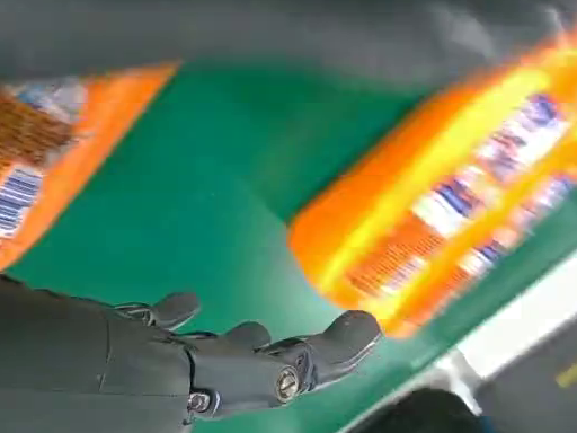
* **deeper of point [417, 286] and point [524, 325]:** point [524, 325]
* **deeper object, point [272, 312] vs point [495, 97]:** point [272, 312]
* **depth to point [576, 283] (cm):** 68.3
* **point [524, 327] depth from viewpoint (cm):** 69.7
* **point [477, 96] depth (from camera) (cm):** 28.9
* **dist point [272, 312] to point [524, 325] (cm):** 43.9
